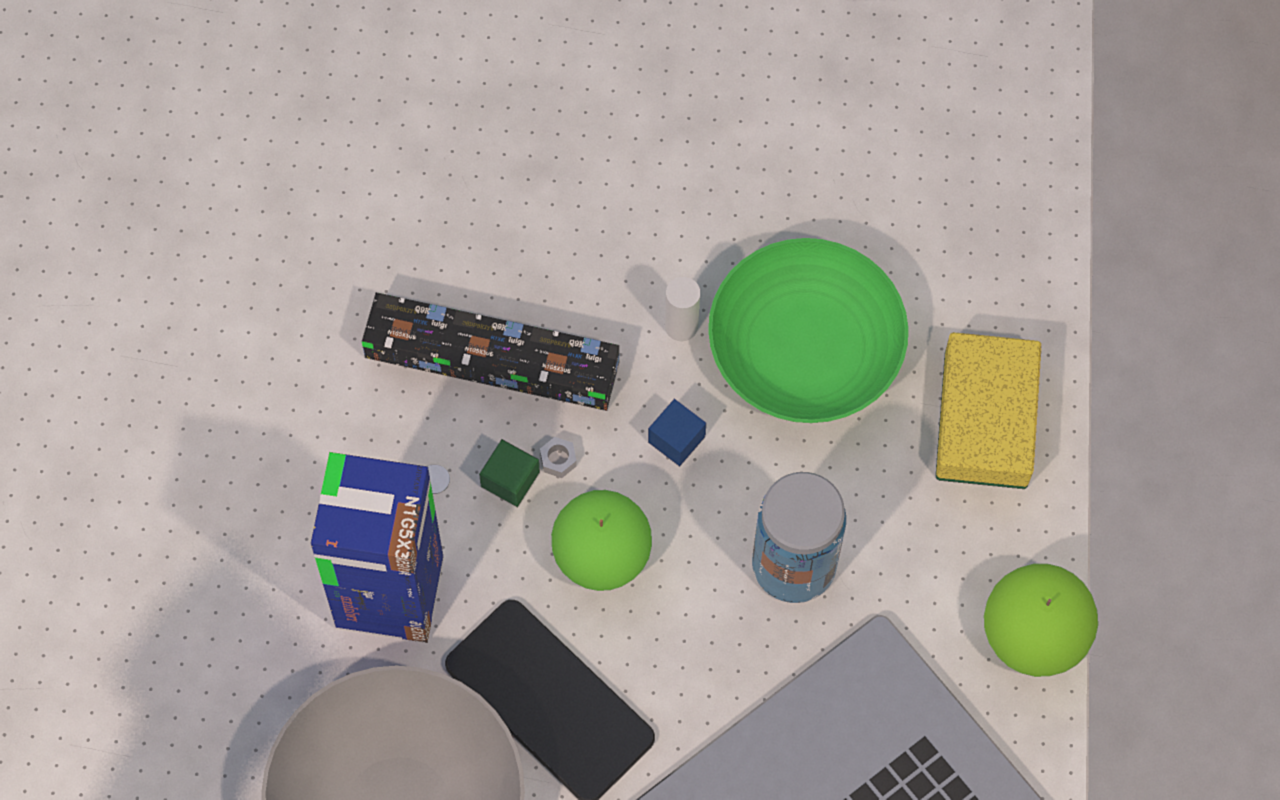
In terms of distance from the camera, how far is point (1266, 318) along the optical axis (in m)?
3.084

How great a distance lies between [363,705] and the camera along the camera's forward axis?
222.6 cm

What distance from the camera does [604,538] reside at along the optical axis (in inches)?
87.88

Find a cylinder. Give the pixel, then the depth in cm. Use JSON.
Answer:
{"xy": [682, 308], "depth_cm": 230.3}

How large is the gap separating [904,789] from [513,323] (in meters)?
0.465

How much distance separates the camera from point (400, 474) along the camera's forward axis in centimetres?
210.5

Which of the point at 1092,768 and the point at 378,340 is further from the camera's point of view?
the point at 1092,768

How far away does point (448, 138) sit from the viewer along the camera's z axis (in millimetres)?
2426

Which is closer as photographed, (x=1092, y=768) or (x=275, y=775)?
(x=275, y=775)

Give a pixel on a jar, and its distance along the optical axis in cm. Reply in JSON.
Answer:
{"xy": [798, 537], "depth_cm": 217.1}

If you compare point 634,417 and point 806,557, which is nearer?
point 806,557

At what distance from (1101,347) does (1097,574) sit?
0.243 metres

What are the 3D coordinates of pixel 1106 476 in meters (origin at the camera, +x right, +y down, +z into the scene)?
(0.466, 0.076, 3.021)

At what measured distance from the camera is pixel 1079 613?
221.1 centimetres

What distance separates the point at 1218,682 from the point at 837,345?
781 millimetres

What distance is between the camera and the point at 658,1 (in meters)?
2.473

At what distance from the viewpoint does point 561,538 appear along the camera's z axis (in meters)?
2.244

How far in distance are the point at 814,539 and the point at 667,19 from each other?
51.7 centimetres

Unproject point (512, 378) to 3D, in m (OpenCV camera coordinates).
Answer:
(-0.098, -0.017, 2.323)
